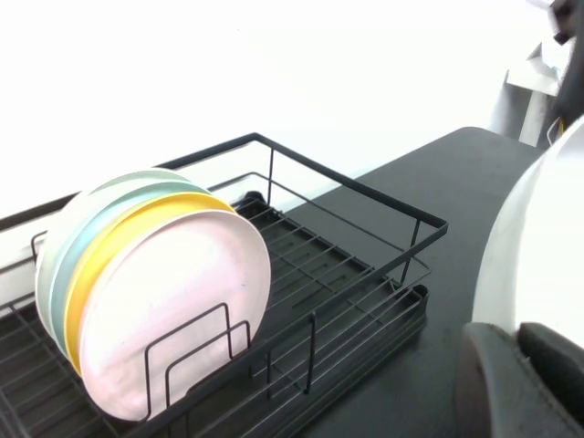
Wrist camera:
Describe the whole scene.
A black wire dish rack sits on a dark surface in front of a bright white background, with several pastel plates standing upright at its left end. The rest of the rack looks empty. At the right edge, a large white rounded object is close to the camera, with dark gripper parts below it.
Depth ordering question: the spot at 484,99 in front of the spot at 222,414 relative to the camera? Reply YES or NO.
NO.
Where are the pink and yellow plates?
They are standing upright in the black wire rack.
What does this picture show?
It shows a black dish rack holding a few colourful plates on a dark surface, with a white object and part of a gripper close to the camera on the right.
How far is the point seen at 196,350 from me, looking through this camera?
497 mm.
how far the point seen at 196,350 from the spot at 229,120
357 mm.
